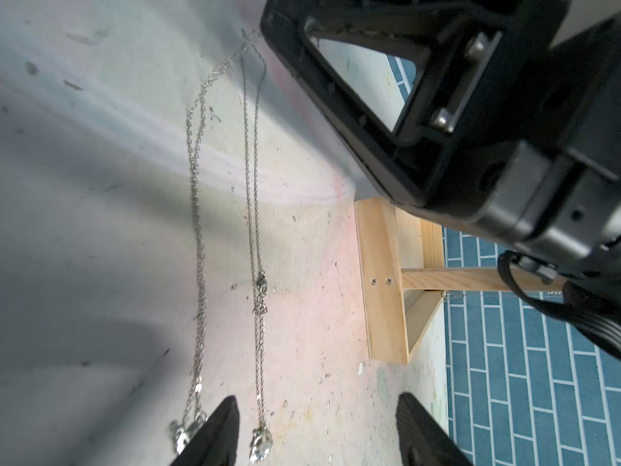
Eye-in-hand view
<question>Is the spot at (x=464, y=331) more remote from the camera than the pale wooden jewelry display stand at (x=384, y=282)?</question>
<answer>Yes.</answer>
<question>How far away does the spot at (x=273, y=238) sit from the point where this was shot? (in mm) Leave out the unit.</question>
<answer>157</answer>
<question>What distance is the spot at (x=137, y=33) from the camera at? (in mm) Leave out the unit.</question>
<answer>107</answer>
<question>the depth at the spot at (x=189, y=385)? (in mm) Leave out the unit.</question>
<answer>107</answer>
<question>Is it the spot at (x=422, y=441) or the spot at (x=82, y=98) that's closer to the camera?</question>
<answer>spot at (x=422, y=441)</answer>
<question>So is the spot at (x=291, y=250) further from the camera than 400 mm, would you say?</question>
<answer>No.</answer>
